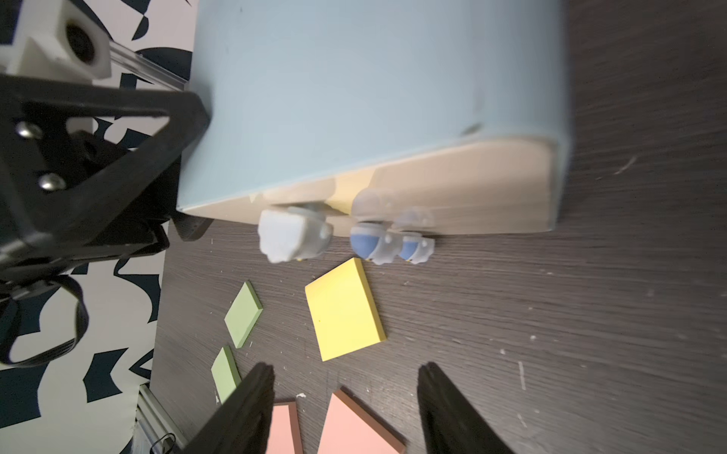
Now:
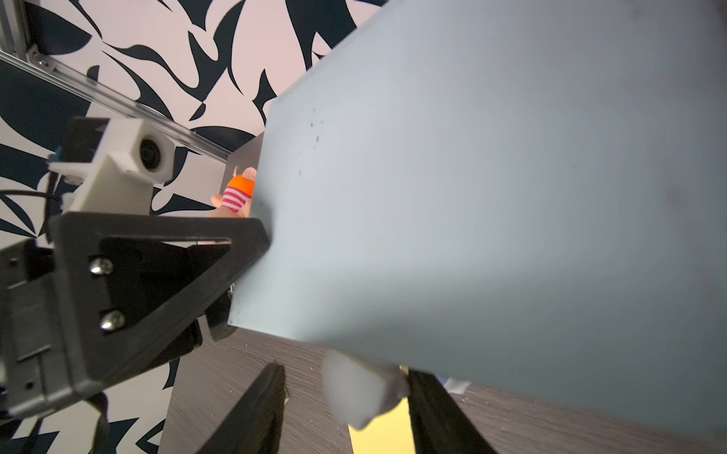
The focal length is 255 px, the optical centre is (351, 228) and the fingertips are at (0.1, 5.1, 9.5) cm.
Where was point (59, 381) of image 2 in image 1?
[7, 234]
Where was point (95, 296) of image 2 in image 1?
[28, 158]
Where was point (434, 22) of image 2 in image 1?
out of view
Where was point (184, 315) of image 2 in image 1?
[127, 182]
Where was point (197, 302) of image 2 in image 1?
[139, 170]
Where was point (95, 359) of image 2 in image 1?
[40, 214]
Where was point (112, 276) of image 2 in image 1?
[46, 144]
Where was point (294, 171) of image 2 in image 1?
[223, 49]
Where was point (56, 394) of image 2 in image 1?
[8, 246]
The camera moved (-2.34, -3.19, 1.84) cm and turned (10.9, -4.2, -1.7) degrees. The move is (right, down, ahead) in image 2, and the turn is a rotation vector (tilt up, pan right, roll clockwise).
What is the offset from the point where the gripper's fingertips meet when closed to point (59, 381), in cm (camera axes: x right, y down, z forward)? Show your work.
In image 1: (7, 234)
Lens distortion: small
Without the rotation = (7, 234) rotated by (-10.9, 4.2, 1.7) degrees = (49, 271)
Shift in y = 271 - 381 = -110 px
Pixels from centre = 271 - 228 = 43 px
Depth = (focal length × move down - pixels from centre × move ahead) / shift = (255 × (-3.19) - 43 × 1.84) / (-110) = (-813.45 - 79.12) / (-110) = -892.57 / (-110) = 8.1 cm
Right of the camera ≈ -9.3 cm
Down from the camera ≈ 4.6 cm
From the fingertips = (right, down, depth) - fingertips = (-9.3, 4.6, 8.1) - (0.1, 5.1, 9.5) = (-9.4, -0.5, -1.4) cm
Between the fingers? no
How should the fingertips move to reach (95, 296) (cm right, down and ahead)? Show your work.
In image 1: (28, 158)
Lens distortion: small, but non-square pixels can throw off triangulation
Estimated depth ≈ 9.1 cm
Right of the camera = (x - centre x) × depth / focal length = (95 - 351) × 9.1 / 255 = -9.1 cm
Down from the camera = (y - centre y) × depth / focal length = (296 - 228) × 9.1 / 255 = 2.4 cm
From the fingertips = (right, down, depth) - fingertips = (-9.1, 2.4, 9.1) - (0.1, 5.1, 9.5) = (-9.2, -2.7, -0.4) cm
Between the fingers? no
